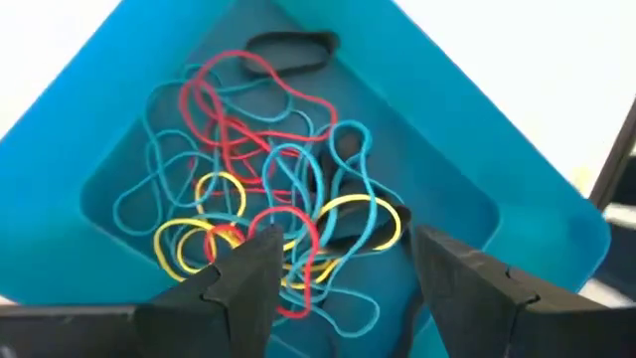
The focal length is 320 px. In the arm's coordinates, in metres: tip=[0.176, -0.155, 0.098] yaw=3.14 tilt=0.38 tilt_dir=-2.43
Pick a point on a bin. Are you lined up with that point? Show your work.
Bin: pixel (537, 213)
Spot straight below the gripper: (304, 205)
Offset right in the picture ≈ 0.150 m
Offset up in the picture ≈ -0.011 m
Picture right, in the arm's axes = (cos(yaw), sin(yaw)) = (cos(3.14), sin(3.14)) = (-1.000, 0.002)
Picture up, in the arm's axes = (-sin(yaw), cos(yaw)) = (-0.002, -1.000)
Move = offset right × picture right + offset up × picture up = 0.150 × (-1.000, 0.002) + (-0.011) × (-0.002, -1.000) = (-0.150, 0.011) m
New position = tip + move = (0.176, -0.155) + (-0.150, 0.011) = (0.026, -0.144) m
Length of the move = √((-0.150)² + 0.011²) = 0.150 m
Lined up (within 0.02 m)? 0.150 ≥ 0.02, so no
